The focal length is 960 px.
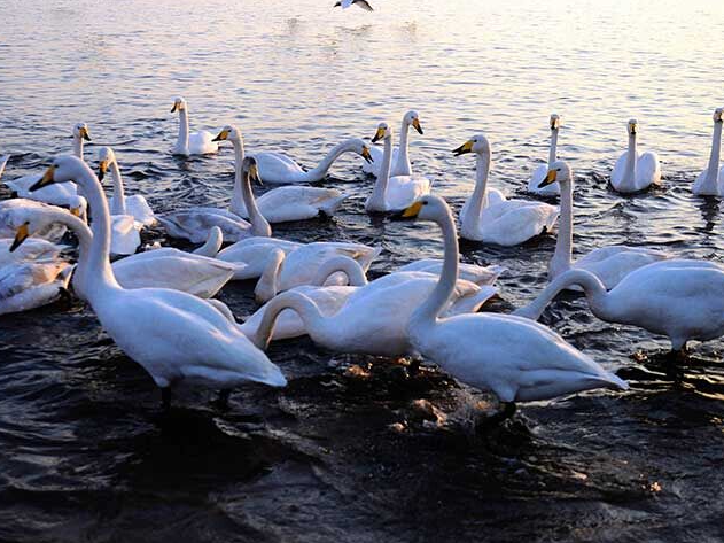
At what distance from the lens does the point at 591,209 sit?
13.6 m

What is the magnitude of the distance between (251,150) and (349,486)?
1201cm

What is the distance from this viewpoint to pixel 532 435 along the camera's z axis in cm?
696

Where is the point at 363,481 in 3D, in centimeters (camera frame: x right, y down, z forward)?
(1, 137, 630)

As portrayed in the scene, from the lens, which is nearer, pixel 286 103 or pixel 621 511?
pixel 621 511

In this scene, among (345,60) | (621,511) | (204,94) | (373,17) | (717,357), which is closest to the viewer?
(621,511)

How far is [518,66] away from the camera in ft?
104

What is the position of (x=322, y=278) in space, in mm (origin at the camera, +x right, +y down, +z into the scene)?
(-359, 63, 8802)

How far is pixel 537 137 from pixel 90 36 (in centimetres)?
2622

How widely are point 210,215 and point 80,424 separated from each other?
4.71 meters

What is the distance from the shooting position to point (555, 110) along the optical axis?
22729 mm

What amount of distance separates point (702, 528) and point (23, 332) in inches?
229

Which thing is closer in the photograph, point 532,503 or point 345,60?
point 532,503

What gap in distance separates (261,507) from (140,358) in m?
1.45

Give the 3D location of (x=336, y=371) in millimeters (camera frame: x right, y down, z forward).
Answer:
(-210, 823, 7955)

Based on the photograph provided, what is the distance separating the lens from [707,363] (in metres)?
8.33

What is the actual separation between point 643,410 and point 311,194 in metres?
6.25

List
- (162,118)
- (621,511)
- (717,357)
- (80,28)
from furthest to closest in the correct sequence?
(80,28)
(162,118)
(717,357)
(621,511)

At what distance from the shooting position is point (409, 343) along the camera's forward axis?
752 cm

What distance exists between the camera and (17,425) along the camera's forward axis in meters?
6.84

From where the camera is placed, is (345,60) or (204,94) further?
(345,60)

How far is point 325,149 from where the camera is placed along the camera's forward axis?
58.9ft

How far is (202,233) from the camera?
11.1 m
